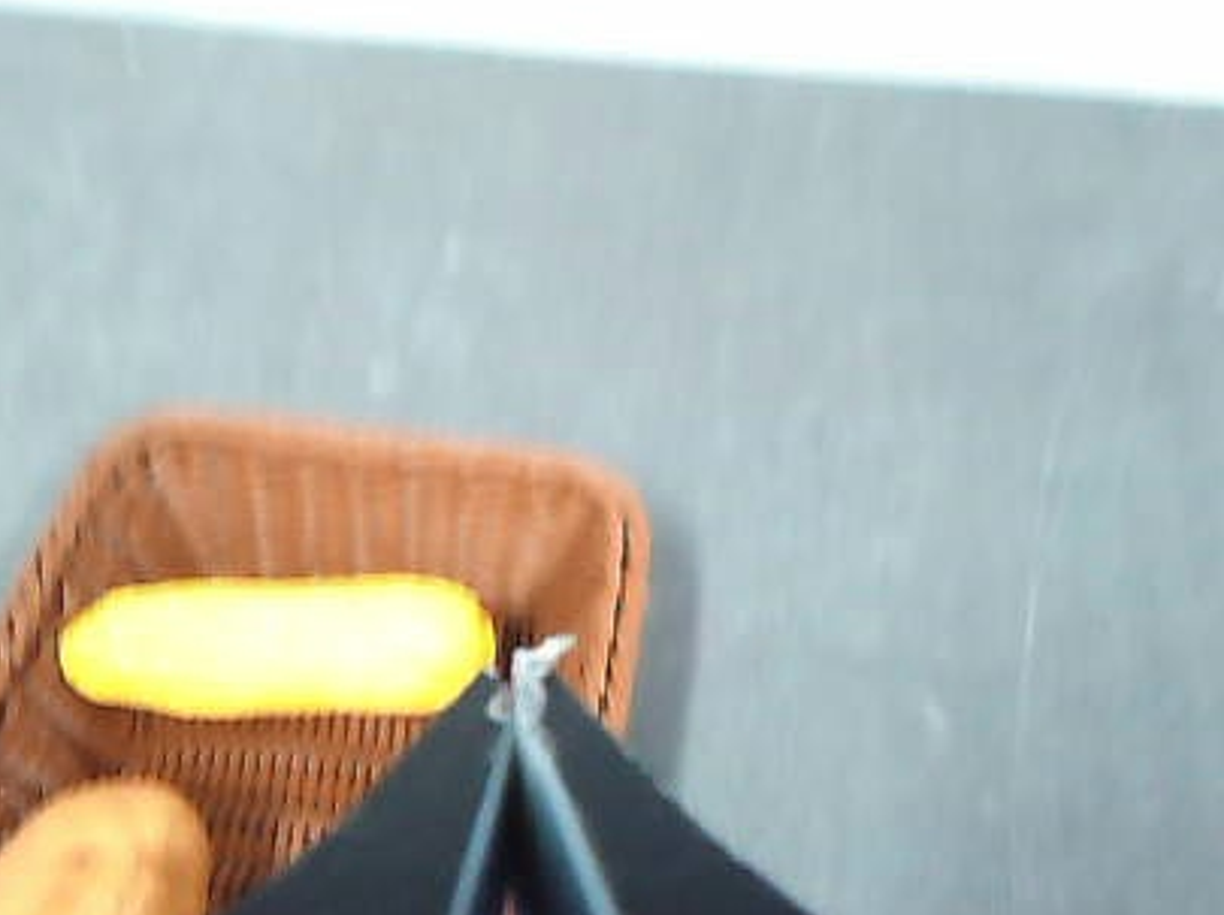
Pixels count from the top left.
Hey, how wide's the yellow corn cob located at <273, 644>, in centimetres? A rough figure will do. About 4 centimetres across.
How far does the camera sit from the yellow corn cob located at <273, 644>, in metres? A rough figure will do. Roughly 0.42 metres.
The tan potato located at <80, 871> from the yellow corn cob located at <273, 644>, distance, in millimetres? Estimated: 90 millimetres.
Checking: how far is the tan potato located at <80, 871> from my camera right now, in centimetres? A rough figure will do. Its depth is about 35 centimetres.
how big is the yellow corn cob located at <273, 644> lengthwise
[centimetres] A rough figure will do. It measures roughly 13 centimetres.
